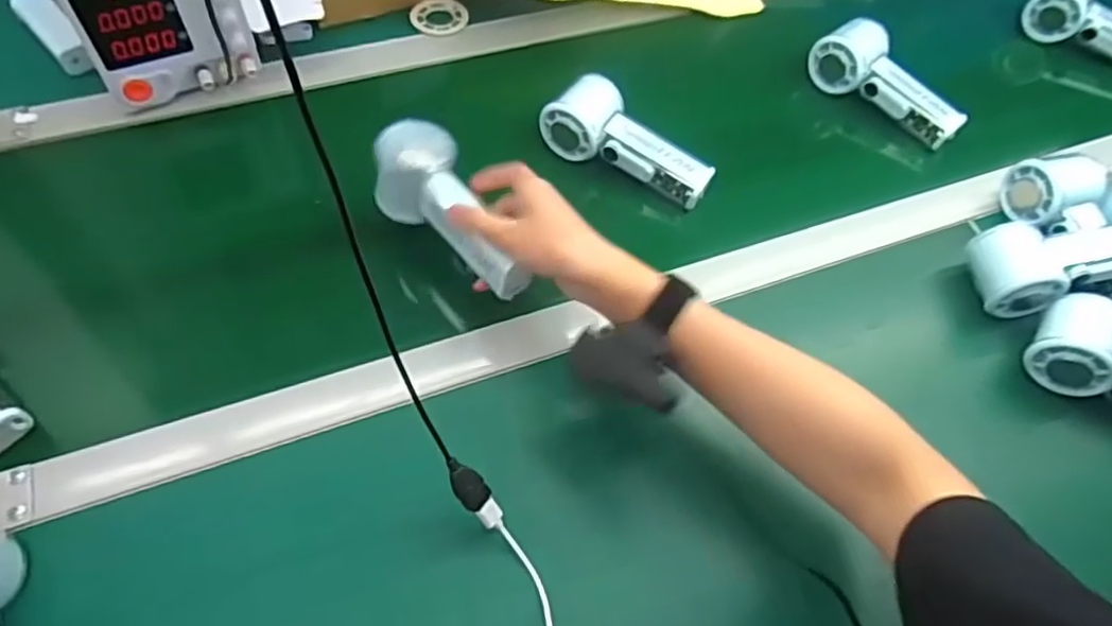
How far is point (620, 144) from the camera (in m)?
0.59
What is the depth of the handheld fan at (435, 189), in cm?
52.2
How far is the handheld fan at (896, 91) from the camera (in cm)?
68.2
